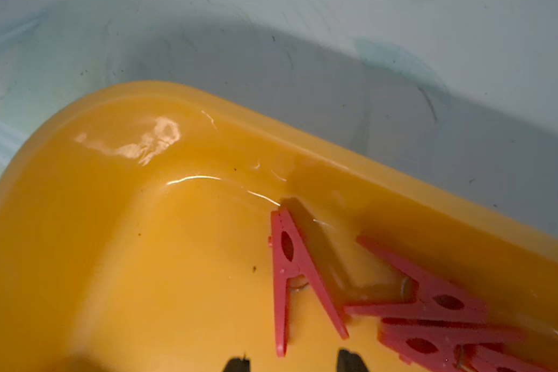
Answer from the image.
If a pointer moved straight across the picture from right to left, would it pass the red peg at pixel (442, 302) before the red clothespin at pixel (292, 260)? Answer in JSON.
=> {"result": "yes"}
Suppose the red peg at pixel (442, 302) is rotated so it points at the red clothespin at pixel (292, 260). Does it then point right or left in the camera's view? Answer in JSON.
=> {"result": "left"}
